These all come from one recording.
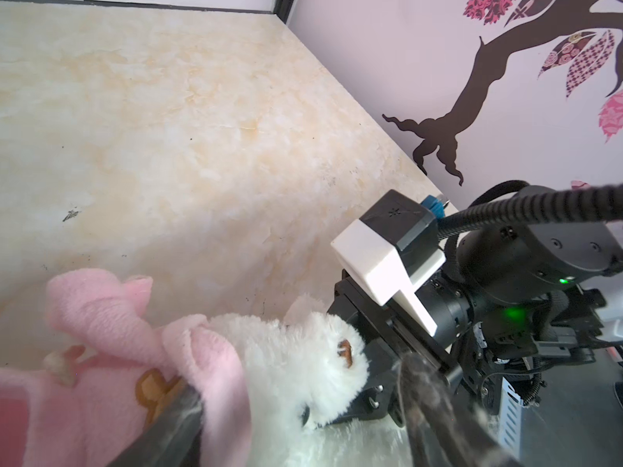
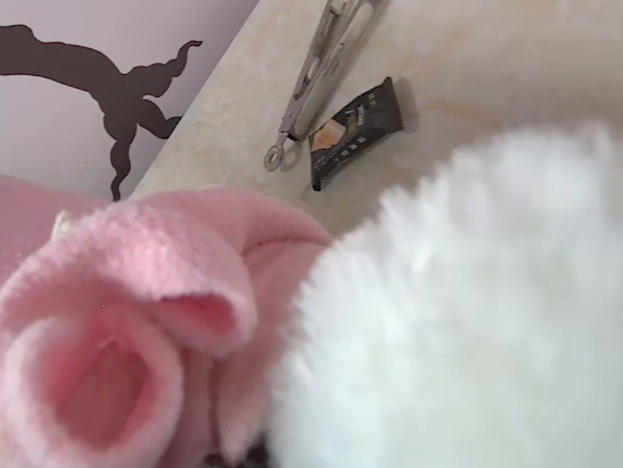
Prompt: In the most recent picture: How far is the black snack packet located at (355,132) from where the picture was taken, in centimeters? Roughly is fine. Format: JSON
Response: {"result_cm": 38}

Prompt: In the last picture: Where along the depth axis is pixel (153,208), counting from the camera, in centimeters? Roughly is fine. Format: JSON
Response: {"result_cm": 10}

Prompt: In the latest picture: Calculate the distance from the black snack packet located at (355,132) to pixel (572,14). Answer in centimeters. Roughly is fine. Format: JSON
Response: {"result_cm": 14}

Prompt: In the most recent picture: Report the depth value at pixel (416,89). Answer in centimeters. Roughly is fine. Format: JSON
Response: {"result_cm": 38}

